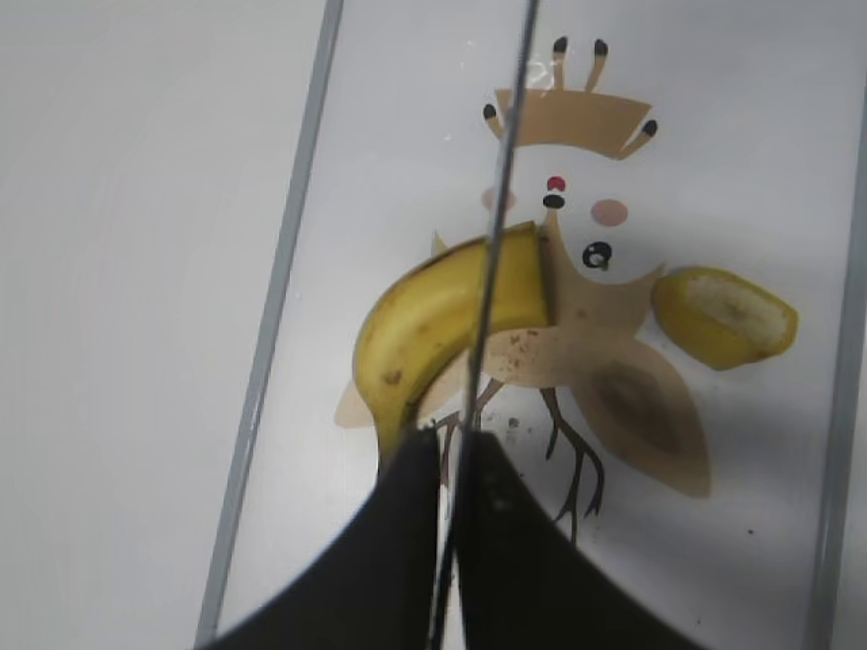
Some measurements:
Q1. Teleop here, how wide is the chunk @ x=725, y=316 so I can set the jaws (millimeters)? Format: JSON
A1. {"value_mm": 33}

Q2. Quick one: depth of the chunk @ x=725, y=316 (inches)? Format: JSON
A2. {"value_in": 8.9}

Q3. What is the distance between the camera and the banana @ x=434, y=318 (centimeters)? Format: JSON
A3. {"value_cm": 23.4}

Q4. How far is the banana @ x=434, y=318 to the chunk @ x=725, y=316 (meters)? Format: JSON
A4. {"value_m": 0.098}

